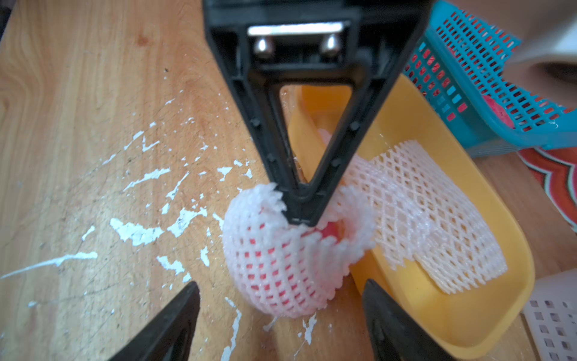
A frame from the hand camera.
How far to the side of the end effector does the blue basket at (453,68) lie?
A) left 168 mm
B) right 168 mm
B

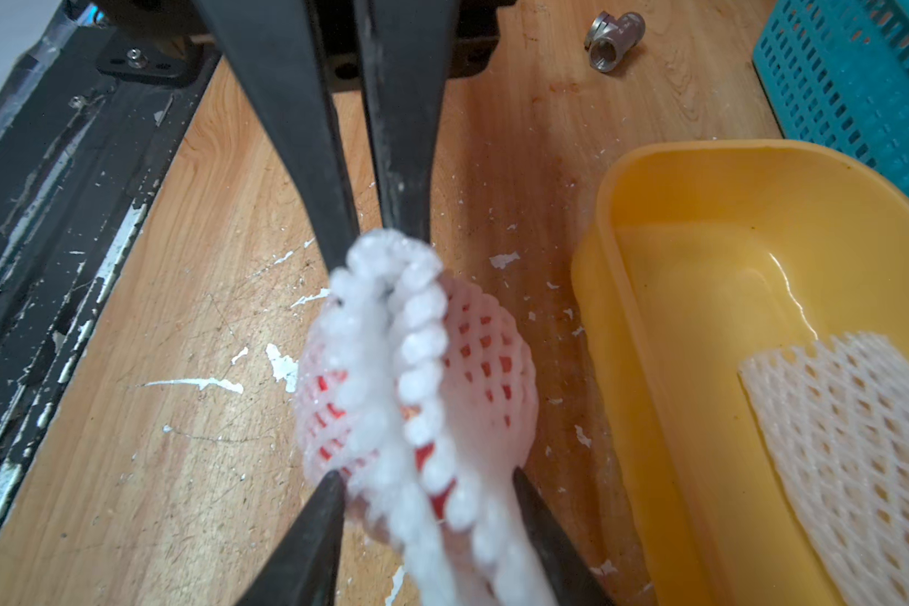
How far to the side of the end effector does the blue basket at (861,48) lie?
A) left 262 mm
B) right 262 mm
B

